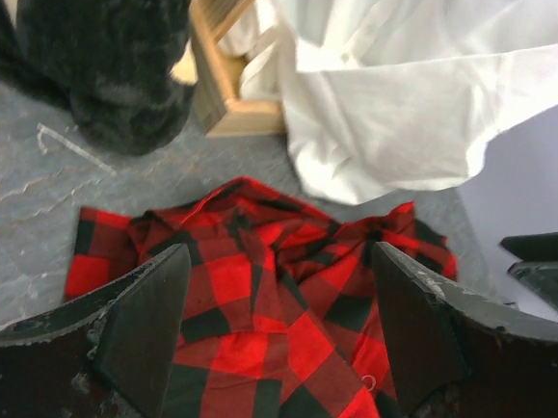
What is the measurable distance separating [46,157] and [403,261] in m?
0.298

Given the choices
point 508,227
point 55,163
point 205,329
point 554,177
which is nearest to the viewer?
point 205,329

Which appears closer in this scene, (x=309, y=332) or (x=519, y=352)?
(x=519, y=352)

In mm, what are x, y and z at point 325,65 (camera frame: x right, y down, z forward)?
(49, -153, 397)

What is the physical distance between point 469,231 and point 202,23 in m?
0.649

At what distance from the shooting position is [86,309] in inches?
3.39

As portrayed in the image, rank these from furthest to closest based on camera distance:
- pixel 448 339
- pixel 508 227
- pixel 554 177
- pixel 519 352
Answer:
pixel 508 227 > pixel 554 177 > pixel 448 339 > pixel 519 352

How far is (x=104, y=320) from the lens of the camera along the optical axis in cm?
8.1

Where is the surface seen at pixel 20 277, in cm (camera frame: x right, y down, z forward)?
(-18.1, 4.8, 26.5)

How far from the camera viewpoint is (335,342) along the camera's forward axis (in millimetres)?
347

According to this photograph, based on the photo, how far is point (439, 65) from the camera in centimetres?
31.8

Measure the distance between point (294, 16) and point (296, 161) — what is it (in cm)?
20.1

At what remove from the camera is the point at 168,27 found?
0.936 ft

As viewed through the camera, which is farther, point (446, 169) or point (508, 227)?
point (508, 227)

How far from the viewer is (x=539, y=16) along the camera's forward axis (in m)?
0.292

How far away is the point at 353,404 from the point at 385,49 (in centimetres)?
36.3

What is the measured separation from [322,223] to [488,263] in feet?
1.758

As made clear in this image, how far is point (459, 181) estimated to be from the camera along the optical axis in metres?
0.370

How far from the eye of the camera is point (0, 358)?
0.051m

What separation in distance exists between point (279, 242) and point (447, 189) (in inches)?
20.67

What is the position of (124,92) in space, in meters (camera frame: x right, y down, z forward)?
(-0.116, -0.087, 0.282)

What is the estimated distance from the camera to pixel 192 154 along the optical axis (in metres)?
0.393

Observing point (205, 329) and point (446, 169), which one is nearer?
point (205, 329)
